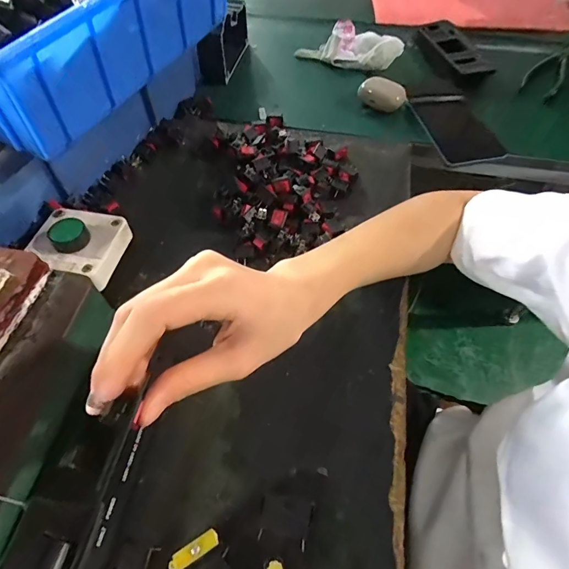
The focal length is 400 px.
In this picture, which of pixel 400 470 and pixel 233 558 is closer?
pixel 233 558

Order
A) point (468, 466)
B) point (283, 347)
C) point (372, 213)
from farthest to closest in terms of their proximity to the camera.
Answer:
point (372, 213) → point (468, 466) → point (283, 347)

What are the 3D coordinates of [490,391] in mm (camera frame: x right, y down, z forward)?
(520, 271, 1004)

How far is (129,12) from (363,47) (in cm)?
34.7

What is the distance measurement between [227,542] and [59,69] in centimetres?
34.3

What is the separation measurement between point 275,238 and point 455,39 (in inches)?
17.71

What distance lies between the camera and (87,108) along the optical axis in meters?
0.324

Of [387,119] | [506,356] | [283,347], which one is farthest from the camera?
[506,356]

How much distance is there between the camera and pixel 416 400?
0.484 meters

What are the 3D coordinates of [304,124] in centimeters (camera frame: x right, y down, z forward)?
(2.5, -20.2, 50.3)

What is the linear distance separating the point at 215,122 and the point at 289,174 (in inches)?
5.88

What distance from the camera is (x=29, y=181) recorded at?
0.348 metres

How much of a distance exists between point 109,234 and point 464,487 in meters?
0.378

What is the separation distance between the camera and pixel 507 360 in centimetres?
104.0

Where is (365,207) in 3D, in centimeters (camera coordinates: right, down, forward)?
(8.4, -8.0, 41.6)

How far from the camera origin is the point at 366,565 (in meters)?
0.247

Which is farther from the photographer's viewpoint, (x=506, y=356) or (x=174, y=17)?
(x=506, y=356)

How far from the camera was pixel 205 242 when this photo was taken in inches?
15.43

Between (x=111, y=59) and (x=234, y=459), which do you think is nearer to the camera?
(x=234, y=459)

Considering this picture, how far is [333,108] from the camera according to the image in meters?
0.512

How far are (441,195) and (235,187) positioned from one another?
0.648 feet

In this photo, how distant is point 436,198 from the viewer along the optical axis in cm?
35.2

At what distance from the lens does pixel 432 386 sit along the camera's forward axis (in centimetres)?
102.3
